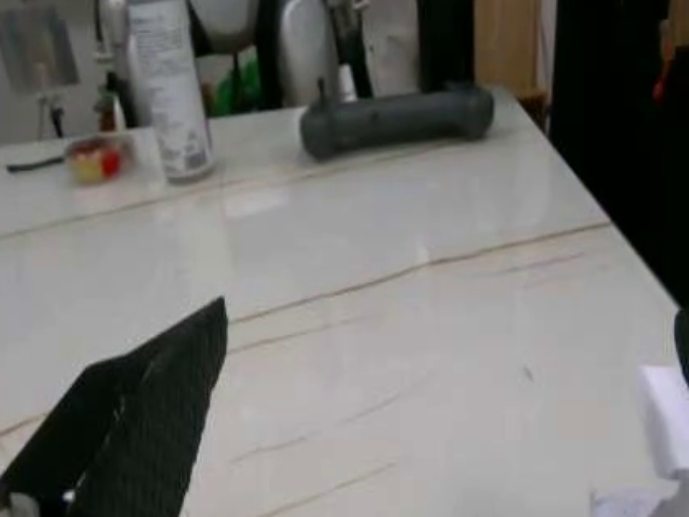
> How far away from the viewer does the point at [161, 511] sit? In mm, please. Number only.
91
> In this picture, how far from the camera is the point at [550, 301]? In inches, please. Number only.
13.7
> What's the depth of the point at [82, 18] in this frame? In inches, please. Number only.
89.4
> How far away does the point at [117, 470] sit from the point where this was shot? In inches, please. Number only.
3.1
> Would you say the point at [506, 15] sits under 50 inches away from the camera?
no
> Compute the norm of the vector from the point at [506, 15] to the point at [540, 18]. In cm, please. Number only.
13.9
